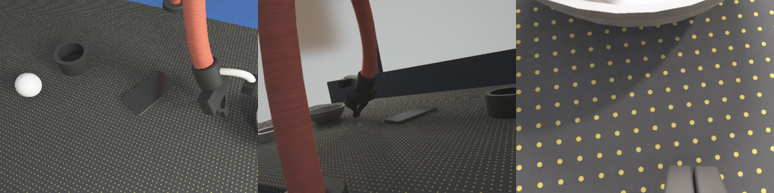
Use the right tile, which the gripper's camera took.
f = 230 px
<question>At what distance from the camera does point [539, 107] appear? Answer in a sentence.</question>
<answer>In this image, the depth of point [539, 107] is roughly 0.116 metres.</answer>
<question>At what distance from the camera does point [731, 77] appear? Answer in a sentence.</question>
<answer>In this image, the depth of point [731, 77] is roughly 0.113 metres.</answer>
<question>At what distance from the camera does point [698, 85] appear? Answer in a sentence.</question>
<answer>In this image, the depth of point [698, 85] is roughly 0.113 metres.</answer>
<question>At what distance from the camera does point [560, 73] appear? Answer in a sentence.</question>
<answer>In this image, the depth of point [560, 73] is roughly 0.120 metres.</answer>
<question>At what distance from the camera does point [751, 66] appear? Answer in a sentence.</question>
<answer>In this image, the depth of point [751, 66] is roughly 0.114 metres.</answer>
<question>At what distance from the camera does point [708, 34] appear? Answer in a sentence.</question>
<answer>In this image, the depth of point [708, 34] is roughly 0.120 metres.</answer>
